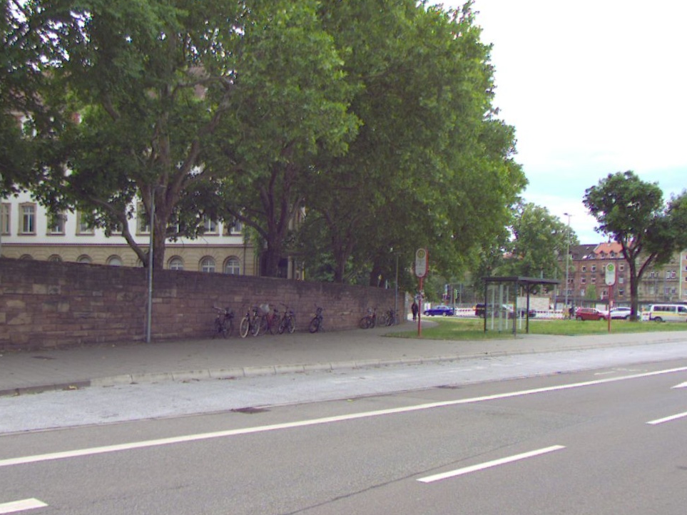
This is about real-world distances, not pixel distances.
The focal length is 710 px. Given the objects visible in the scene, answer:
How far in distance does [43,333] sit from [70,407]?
25.7 feet

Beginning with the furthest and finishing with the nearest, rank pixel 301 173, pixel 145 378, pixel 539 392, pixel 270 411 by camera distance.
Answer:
pixel 301 173 → pixel 539 392 → pixel 145 378 → pixel 270 411

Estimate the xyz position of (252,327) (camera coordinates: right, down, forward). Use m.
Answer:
(-3.35, 2.43, 25.66)

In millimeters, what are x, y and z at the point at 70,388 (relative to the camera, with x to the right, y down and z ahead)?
(-4821, 2231, 11877)

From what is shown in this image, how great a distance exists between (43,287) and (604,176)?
1901 inches

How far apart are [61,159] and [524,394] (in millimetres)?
12987

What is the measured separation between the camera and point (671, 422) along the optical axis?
36.3ft

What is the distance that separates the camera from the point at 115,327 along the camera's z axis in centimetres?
1952

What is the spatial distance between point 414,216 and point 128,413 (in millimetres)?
20673

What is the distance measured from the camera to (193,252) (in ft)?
201

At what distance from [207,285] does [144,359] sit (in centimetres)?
797

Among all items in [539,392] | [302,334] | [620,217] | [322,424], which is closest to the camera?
[322,424]

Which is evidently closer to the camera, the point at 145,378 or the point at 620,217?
the point at 145,378

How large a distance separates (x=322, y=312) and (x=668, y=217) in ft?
110

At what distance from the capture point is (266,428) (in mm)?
9215

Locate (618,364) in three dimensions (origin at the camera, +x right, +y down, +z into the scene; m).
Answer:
(8.05, 3.14, 23.08)

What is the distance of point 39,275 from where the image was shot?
17014 mm

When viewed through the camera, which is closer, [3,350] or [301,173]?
[3,350]

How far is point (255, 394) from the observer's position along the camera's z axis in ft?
41.8

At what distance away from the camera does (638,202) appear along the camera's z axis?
56.3m

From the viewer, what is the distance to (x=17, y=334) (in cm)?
1631

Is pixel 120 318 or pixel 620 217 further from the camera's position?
pixel 620 217

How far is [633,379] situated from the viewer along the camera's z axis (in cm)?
1804
